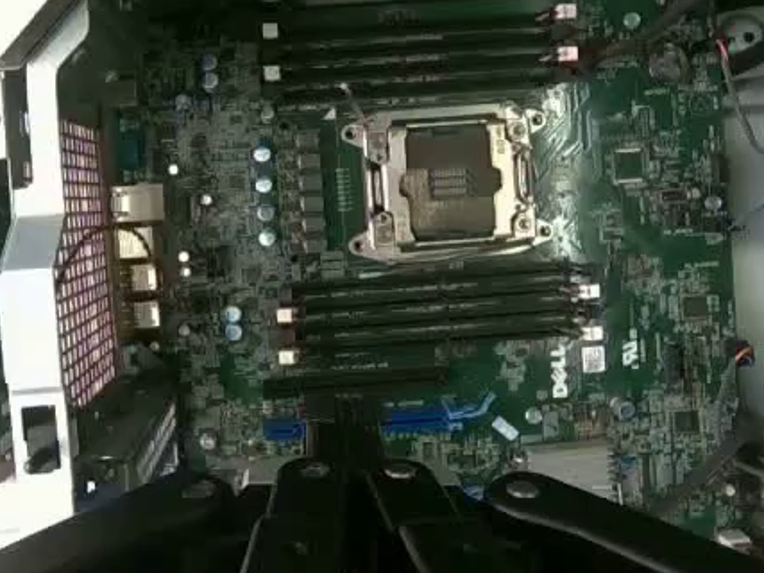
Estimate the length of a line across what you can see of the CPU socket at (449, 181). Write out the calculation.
Real size: about 8.2 cm
Edges: (365, 187), (529, 176)
Apparent size = sqrt((529 - 365)^2 + (187 - 176)^2) = 164 px
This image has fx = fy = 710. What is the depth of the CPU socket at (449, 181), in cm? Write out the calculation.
Distance from the camera = focal length * real size / apparent size = 710 * 8.2 / 164 = 35.5 cm
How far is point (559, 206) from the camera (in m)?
0.35
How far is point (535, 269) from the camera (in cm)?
35.3
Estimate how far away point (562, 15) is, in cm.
33.6
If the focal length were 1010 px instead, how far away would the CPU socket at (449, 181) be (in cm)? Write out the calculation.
Distance from the camera = focal length * real size / apparent size = 1010 * 8.2 / 164 = 50.5 cm
